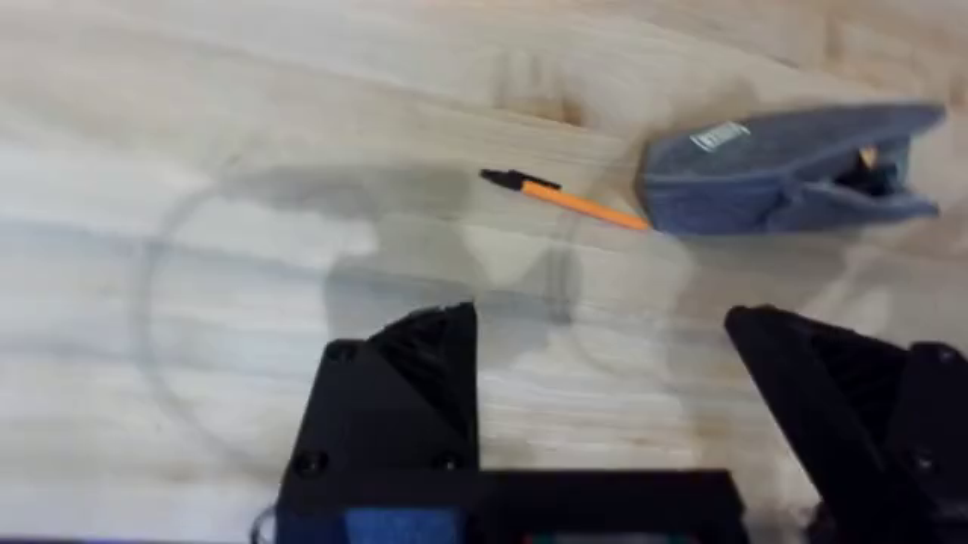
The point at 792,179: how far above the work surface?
3.6 in

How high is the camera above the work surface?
16.4 in

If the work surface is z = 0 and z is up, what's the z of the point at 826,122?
3.2 in

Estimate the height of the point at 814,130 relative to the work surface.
3.3 in

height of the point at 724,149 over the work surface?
2.3 in

